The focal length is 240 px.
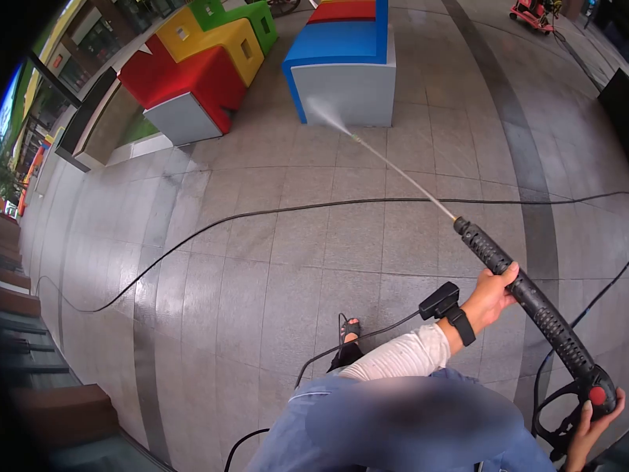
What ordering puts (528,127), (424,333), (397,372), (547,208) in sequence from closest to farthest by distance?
1. (397,372)
2. (424,333)
3. (547,208)
4. (528,127)

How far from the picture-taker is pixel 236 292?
136.1cm

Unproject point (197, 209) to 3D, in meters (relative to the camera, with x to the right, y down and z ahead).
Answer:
(-0.849, -0.187, 1.592)

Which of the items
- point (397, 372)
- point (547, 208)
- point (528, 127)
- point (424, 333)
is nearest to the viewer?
point (397, 372)

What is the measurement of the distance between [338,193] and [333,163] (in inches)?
8.03

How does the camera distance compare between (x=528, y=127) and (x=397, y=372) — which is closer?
(x=397, y=372)

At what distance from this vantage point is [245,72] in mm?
1729

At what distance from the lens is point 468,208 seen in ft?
3.930

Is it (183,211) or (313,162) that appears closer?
(313,162)

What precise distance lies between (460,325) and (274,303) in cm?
112.0

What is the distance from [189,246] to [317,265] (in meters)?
0.945

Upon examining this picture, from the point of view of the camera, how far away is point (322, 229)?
1345 mm

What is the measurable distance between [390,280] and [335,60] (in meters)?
1.190

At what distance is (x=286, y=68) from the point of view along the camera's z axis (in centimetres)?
113.9

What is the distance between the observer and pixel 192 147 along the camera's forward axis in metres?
1.818

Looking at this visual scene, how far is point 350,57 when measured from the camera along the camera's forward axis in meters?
0.971

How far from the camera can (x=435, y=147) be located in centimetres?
134.4

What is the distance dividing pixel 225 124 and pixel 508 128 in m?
2.254

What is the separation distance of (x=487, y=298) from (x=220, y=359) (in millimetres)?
1468

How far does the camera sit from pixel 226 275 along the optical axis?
140.6 cm

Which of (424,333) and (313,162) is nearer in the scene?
(424,333)

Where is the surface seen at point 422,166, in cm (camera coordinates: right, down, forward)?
(64.4, -42.8, 132.6)

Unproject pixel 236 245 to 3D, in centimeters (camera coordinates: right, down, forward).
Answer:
(-48.5, 5.4, 143.8)
